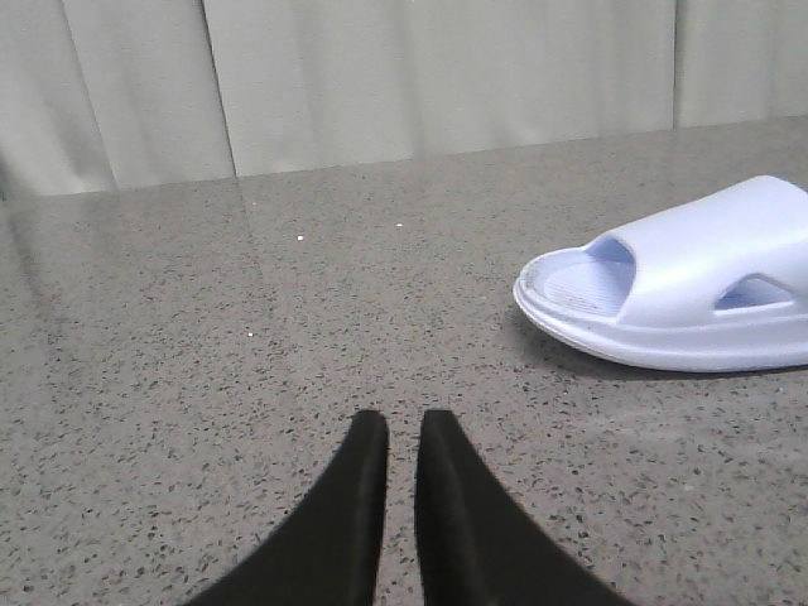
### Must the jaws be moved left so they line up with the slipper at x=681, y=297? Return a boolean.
false

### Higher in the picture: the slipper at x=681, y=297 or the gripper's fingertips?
The slipper at x=681, y=297 is higher in the picture.

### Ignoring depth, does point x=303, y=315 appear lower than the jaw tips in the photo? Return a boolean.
False.

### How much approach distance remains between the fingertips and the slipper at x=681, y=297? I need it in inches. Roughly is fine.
The axial distance from the jaws to the slipper at x=681, y=297 is 5 inches.

